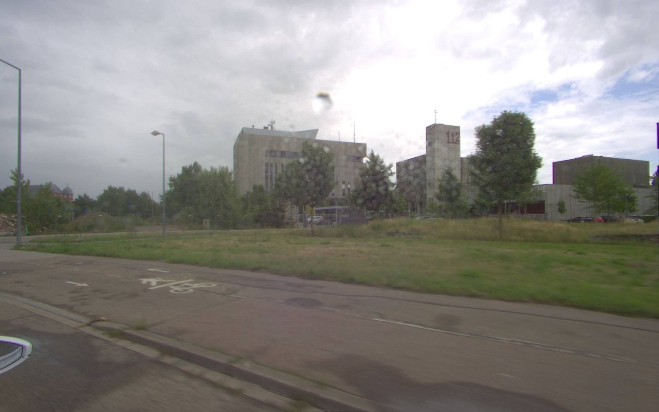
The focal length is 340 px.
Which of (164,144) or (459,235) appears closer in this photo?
(459,235)

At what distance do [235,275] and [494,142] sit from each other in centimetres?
1694

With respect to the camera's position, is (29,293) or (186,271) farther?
(186,271)

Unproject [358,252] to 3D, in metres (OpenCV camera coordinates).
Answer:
(1.08, 1.45, 12.61)

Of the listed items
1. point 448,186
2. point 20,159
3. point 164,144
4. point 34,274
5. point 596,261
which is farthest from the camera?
point 448,186

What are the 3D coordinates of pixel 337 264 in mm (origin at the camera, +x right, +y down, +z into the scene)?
(219, 1373, 9233)

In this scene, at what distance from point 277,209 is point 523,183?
34.0 meters

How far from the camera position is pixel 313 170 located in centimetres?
2501

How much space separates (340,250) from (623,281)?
8.56 meters

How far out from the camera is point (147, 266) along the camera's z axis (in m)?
9.55

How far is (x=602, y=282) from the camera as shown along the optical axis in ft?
23.4

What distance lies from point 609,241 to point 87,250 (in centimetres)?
2273

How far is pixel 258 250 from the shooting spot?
1382cm

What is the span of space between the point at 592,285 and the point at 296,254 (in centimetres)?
843

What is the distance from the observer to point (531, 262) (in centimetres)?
990

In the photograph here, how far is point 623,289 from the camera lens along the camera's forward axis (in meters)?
6.20

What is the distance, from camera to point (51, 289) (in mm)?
6851

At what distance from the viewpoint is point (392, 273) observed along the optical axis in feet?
24.5

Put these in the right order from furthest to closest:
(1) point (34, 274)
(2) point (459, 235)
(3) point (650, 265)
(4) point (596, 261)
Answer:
1. (2) point (459, 235)
2. (4) point (596, 261)
3. (3) point (650, 265)
4. (1) point (34, 274)

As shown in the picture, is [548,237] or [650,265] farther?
[548,237]

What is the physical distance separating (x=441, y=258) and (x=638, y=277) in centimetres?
479

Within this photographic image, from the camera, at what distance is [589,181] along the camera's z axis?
1315 inches

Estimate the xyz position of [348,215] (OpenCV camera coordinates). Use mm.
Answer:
(2965, 473, 53314)
